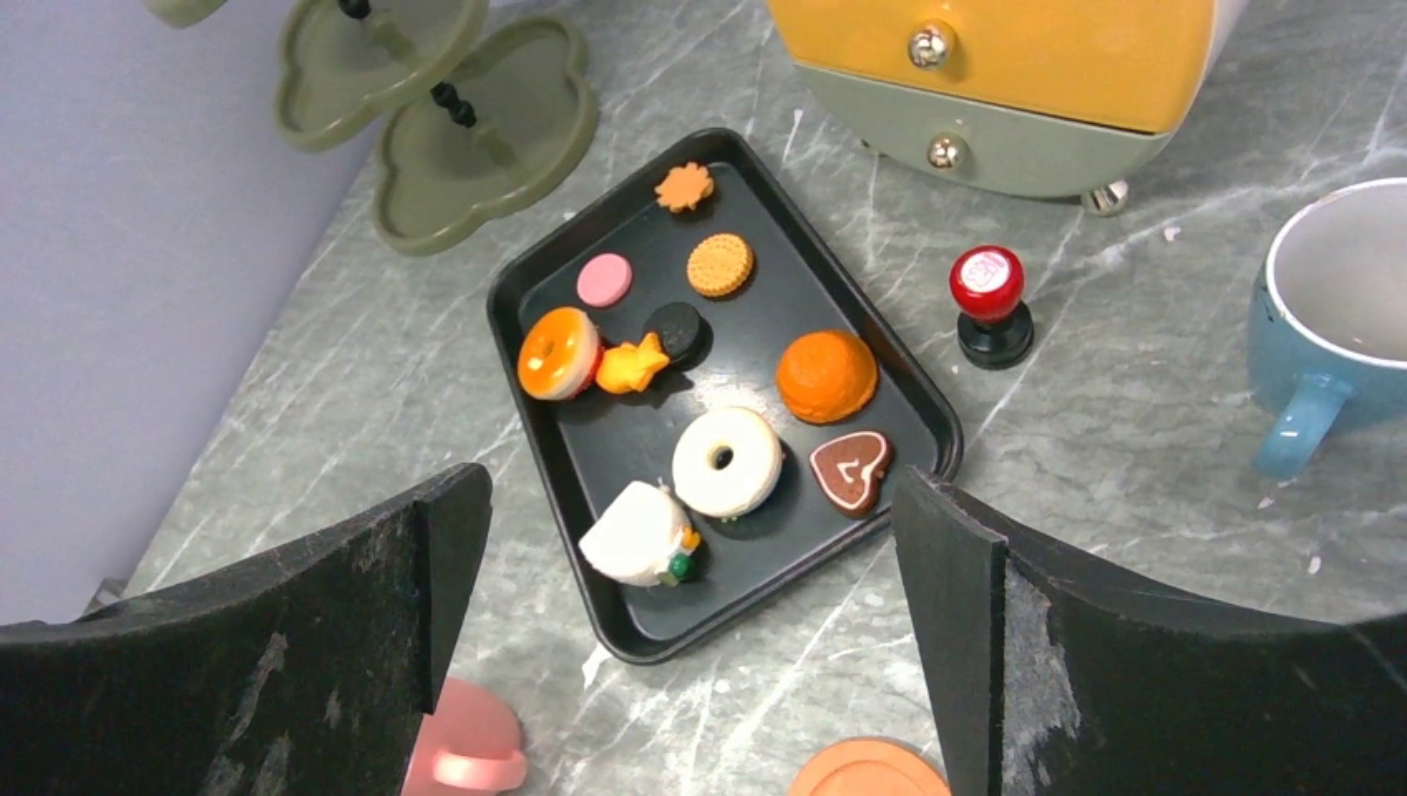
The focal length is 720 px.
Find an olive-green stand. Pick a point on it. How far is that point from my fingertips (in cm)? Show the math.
Where the fingertips would meet: pixel (688, 485), depth ≈ 14.9 cm
Olive-green stand: pixel (485, 106), depth ≈ 70.9 cm
Ahead = object depth − fingertip depth = 70.9 − 14.9 = 56.0 cm
Right of the fingertips ≈ -22.3 cm
Down from the fingertips ≈ -30.4 cm
Straight-line distance = √(ahead² + right² + down²) = √(56.0² + (-22.3)² + (-30.4)²) = 67.5 cm
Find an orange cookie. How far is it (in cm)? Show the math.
Location: (720, 261)
Opposite edges: (696, 289), (744, 241)
Size in pixels = √((744 − 696)² + (289 − 241)²) = 68 px
True size ≈ 4.8 cm
Distance from the camera = focal length × true size ÷ size in pixels = 720 × 4.8 ÷ 68 = 50.8 cm
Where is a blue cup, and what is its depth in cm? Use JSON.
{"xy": [1316, 355], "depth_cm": 26.8}
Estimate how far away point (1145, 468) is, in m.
0.362
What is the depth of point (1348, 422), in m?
0.306
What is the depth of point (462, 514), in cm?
13.4
